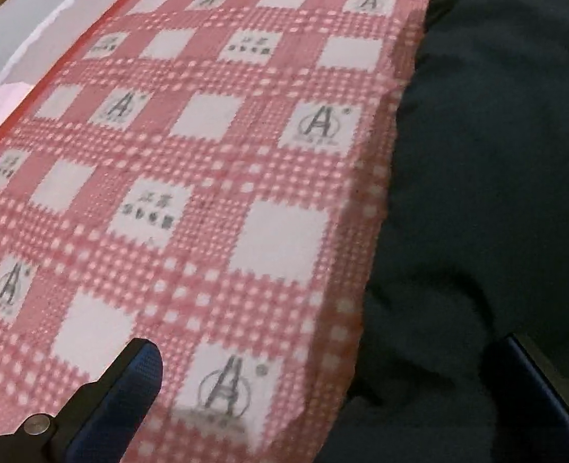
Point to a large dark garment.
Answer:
(568, 159)

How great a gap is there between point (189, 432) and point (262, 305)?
2.65 inches

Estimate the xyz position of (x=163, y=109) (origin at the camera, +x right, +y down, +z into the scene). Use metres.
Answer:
(-0.083, -0.080, 0.212)

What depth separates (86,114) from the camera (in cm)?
23.0

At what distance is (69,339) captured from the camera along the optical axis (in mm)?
156

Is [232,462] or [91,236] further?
[91,236]

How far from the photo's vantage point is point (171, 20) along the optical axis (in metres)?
0.264

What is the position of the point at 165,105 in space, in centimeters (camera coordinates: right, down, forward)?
(-8.2, -8.3, 21.3)

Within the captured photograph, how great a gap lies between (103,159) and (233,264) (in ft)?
0.409

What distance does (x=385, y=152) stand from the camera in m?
0.167

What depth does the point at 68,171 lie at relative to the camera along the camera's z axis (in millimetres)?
207

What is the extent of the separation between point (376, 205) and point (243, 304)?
0.076 m

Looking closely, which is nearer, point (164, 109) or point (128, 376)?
point (128, 376)

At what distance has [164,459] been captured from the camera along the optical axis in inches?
4.90

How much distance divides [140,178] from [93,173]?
0.044 meters

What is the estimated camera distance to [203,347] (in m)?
0.144

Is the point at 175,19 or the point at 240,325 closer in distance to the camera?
the point at 240,325

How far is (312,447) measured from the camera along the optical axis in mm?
118
